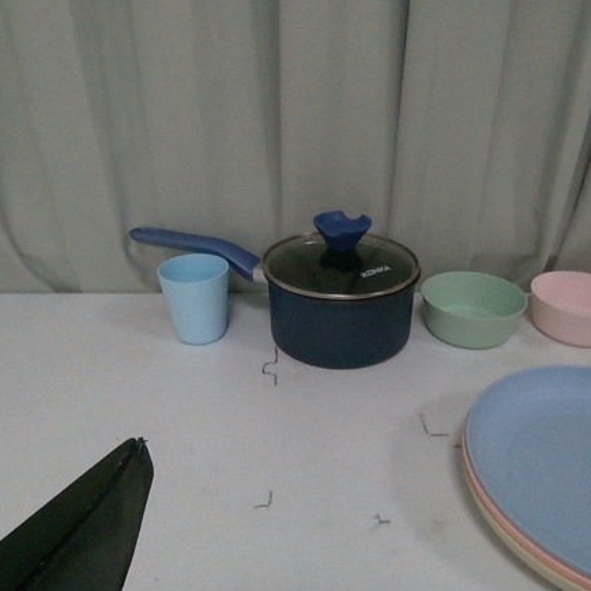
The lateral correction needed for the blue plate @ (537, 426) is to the right.
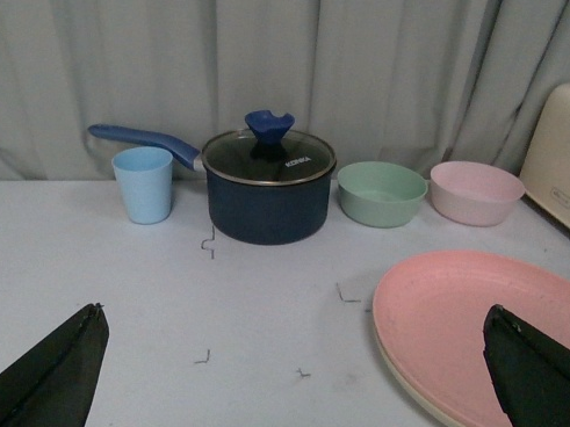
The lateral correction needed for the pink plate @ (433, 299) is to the right.
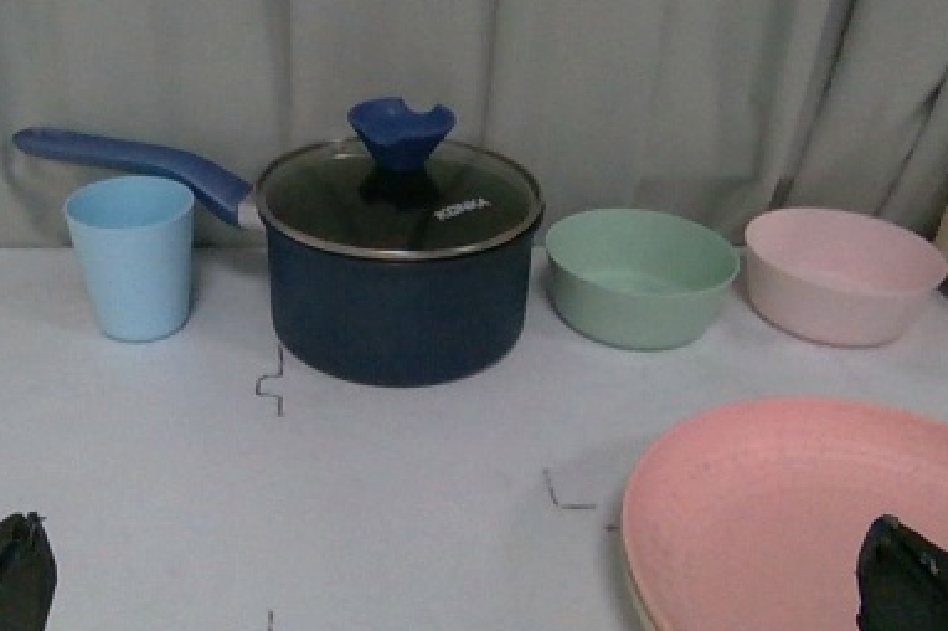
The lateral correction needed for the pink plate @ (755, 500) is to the right.
